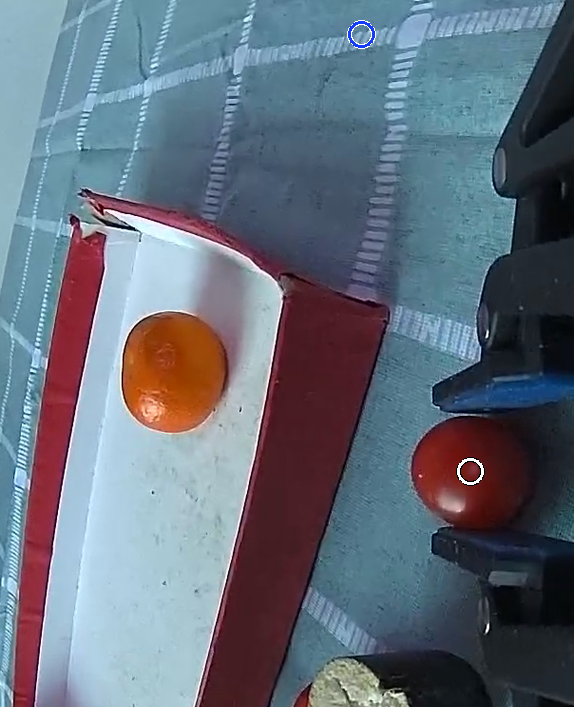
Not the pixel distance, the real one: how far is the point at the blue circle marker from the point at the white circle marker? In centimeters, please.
15.9 cm
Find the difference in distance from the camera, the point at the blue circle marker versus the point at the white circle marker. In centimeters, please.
9.0 cm
